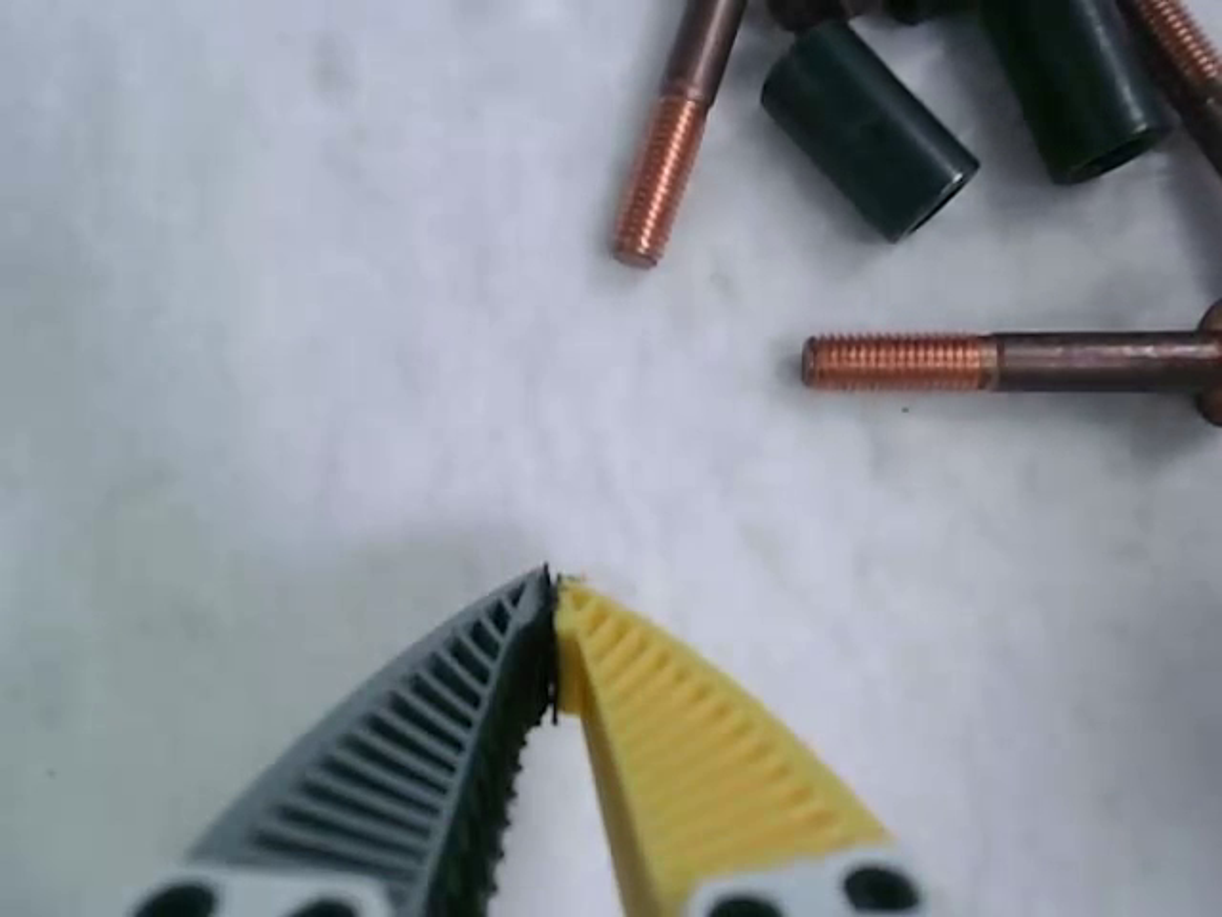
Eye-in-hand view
[INFO] the sleeve observed depth (m): 0.129
[INFO] the sleeve maximum length (m): 0.033
[INFO] true distance the bolt @ (x=1012, y=358) to the sleeve @ (x=869, y=128) (m): 0.040
